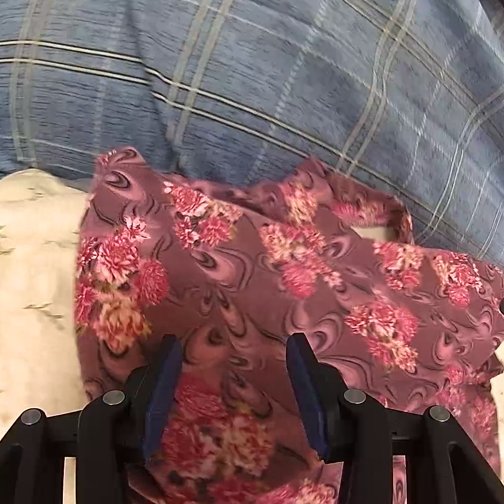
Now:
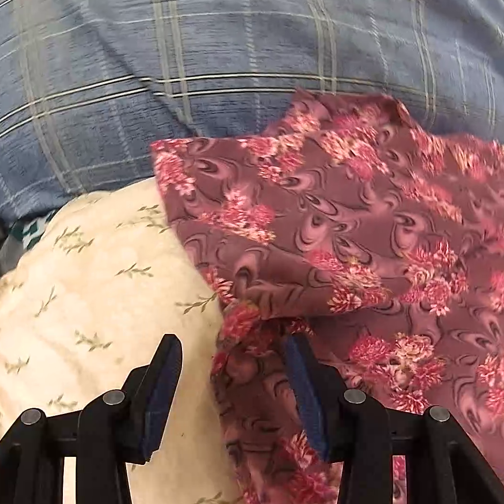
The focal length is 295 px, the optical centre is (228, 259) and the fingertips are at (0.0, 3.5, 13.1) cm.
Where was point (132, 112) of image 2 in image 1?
[119, 103]
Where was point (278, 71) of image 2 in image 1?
[301, 129]
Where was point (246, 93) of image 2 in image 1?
[255, 138]
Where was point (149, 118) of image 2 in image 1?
[135, 118]
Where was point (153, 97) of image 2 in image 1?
[150, 96]
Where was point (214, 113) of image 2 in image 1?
[209, 144]
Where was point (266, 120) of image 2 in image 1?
[261, 176]
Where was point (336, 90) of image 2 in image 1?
[350, 174]
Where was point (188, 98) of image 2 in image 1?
[189, 115]
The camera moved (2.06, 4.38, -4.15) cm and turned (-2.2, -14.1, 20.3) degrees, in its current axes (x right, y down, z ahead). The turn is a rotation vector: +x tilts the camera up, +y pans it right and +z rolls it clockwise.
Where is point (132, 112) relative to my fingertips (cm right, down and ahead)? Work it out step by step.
Match in image 1: (119, 103)
Lens distortion: too large to triangulate
Depth by eye ~ 27.6 cm
Right of the camera ~ -10.4 cm
Down from the camera ~ -15.8 cm
Offset = (right, down, depth) - fingertips = (-10.4, -15.8, 27.6) - (0.0, 3.5, 13.1) = (-10.4, -19.3, 14.5) cm
Between the fingers? no
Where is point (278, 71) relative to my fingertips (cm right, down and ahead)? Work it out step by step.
Match in image 1: (301, 129)
Lens distortion: too large to triangulate
Depth by eye ~ 24.7 cm
Right of the camera ~ 4.9 cm
Down from the camera ~ -18.7 cm
Offset = (right, down, depth) - fingertips = (4.9, -18.7, 24.7) - (0.0, 3.5, 13.1) = (4.9, -22.2, 11.6) cm
Between the fingers? no
